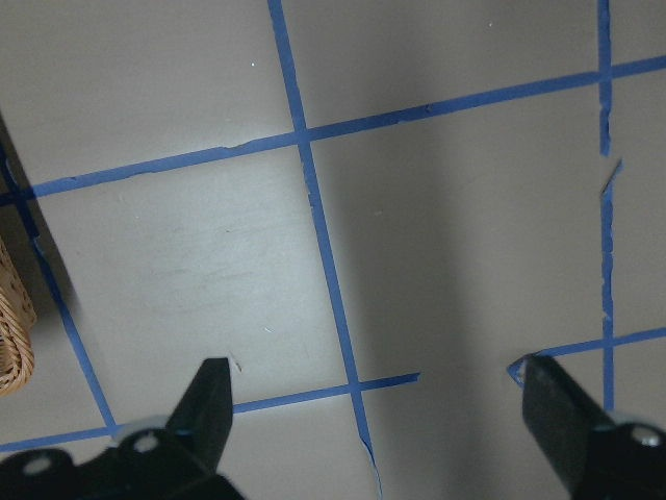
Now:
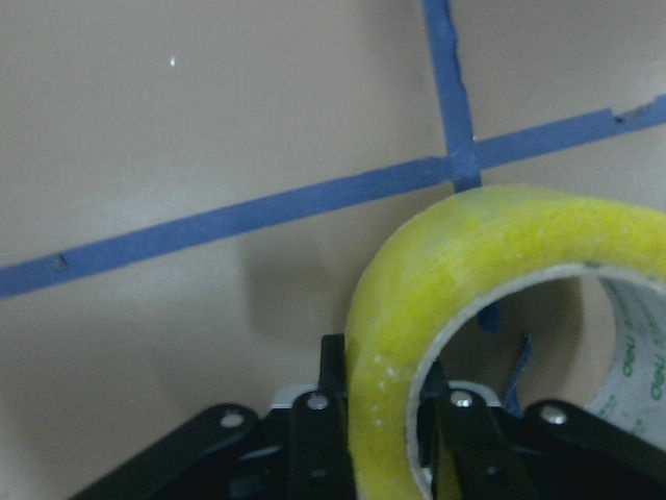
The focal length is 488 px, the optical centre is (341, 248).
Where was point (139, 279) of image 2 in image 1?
[456, 119]
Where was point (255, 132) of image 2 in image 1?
[516, 56]
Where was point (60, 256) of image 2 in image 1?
[426, 106]
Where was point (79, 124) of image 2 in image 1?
[445, 48]
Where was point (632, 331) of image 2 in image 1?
out of view
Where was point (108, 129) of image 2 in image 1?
[456, 51]
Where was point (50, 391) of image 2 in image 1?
[408, 167]
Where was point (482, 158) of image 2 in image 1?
[612, 74]
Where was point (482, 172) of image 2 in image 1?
[611, 80]
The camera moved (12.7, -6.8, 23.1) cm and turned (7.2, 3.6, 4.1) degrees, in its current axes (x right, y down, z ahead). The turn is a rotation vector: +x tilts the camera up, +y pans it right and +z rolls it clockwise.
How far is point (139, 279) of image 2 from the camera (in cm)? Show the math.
In image 1: (456, 119)
Lens distortion: small
Without the rotation = (456, 119) rotated by (-7.2, -3.6, -4.1) degrees = (415, 177)
Disparity in x = 415 - 139 = 276 px
Pixels from centre = 415 - 341 = 74 px
Depth = (focal length * move right - pixels from centre * move ahead) / disparity = (488 * 12.7 - 74 * 23.1) / 276 = (6197.6 - 1709.4) / 276 = 4488.2 / 276 = 16.3 cm
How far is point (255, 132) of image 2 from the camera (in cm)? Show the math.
In image 1: (516, 56)
Lens distortion: small
Without the rotation = (516, 56) rotated by (-7.2, -3.6, -4.1) degrees = (465, 117)
Disparity in x = 465 - 255 = 210 px
Pixels from centre = 465 - 341 = 124 px
Depth = (focal length * move right - pixels from centre * move ahead) / disparity = (488 * 12.7 - 124 * 23.1) / 210 = (6197.6 - 2864.4) / 210 = 3333.2 / 210 = 15.9 cm
